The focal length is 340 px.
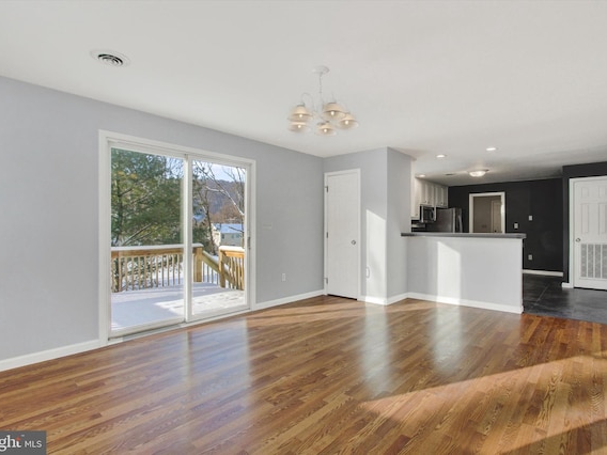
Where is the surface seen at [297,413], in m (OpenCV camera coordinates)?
(-0.03, 1.16, 2.14)

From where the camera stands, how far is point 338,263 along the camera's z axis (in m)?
5.60

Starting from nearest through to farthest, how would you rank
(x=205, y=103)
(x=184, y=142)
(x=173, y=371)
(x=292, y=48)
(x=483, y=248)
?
1. (x=292, y=48)
2. (x=173, y=371)
3. (x=205, y=103)
4. (x=184, y=142)
5. (x=483, y=248)

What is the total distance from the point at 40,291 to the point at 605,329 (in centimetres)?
571

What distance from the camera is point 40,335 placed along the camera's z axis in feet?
9.90

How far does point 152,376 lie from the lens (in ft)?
8.91

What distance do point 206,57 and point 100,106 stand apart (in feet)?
5.13

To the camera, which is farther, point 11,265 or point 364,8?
point 11,265

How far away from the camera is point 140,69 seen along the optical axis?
2.66 m

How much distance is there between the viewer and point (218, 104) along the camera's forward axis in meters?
3.36

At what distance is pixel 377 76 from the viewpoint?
2.68 meters

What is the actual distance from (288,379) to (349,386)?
474mm

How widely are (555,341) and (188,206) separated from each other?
13.7ft

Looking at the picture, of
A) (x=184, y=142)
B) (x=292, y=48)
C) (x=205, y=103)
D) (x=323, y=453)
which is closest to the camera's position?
(x=323, y=453)

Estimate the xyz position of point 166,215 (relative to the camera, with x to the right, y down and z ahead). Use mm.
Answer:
(-1542, -138, 3921)

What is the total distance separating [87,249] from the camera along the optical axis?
3272 mm

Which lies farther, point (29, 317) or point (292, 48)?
point (29, 317)

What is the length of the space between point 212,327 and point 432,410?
2.62 meters

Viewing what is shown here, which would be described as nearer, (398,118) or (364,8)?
(364,8)

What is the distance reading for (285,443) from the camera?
6.06 ft

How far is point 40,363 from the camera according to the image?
2975mm

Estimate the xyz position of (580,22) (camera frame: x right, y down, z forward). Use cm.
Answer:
(160, -118, 193)

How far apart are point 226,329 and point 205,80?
258 cm
